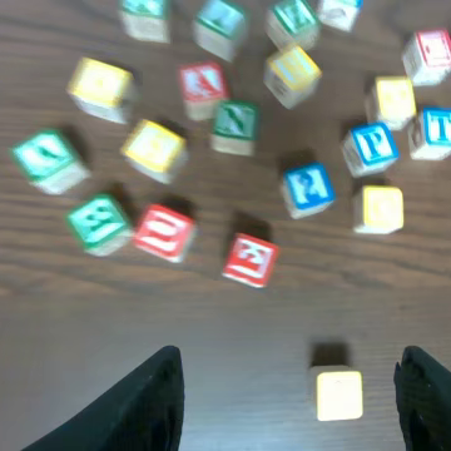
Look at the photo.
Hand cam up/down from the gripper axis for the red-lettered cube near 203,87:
Up.
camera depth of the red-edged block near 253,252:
28.3 cm.
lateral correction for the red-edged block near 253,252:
Left.
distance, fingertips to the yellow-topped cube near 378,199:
22.5 cm.
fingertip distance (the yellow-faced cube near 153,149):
23.0 cm.
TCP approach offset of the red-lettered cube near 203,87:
24.5 cm.
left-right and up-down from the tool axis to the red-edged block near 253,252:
Left: 2.2 cm, down: 6.9 cm.
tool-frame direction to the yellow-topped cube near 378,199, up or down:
Down.
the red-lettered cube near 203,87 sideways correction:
Left: 6.1 cm.
